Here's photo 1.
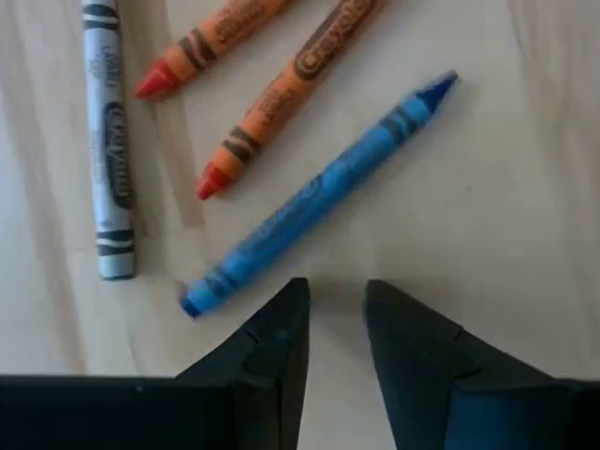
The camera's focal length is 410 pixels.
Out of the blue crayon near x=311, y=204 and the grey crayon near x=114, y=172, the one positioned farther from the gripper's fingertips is the grey crayon.
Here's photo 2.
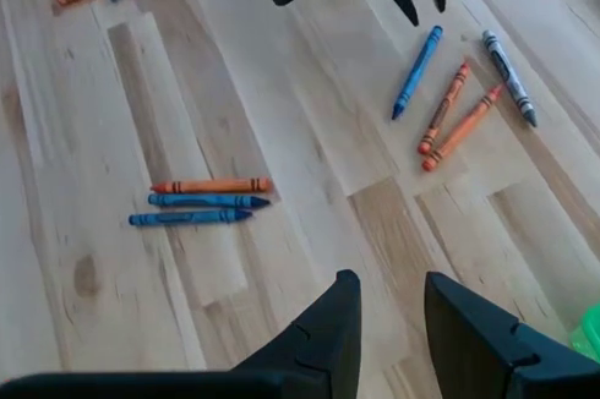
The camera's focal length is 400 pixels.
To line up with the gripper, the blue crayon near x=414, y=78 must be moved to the left in this image.
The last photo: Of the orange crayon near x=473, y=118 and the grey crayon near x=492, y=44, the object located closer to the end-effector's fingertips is the orange crayon.
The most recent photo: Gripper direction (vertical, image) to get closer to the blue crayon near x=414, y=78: up.
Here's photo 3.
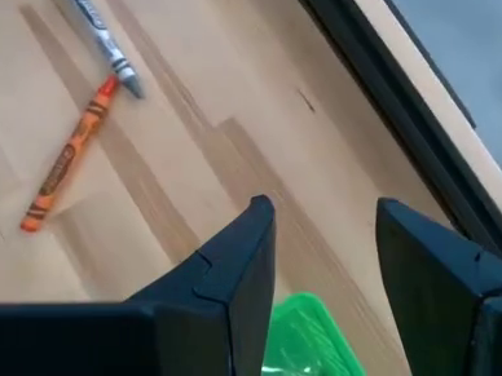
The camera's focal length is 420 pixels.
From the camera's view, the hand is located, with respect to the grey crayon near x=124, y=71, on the right.
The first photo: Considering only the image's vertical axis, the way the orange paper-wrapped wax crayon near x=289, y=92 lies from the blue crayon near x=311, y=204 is up.
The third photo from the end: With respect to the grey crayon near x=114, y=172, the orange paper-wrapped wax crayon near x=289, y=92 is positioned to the right in the frame.
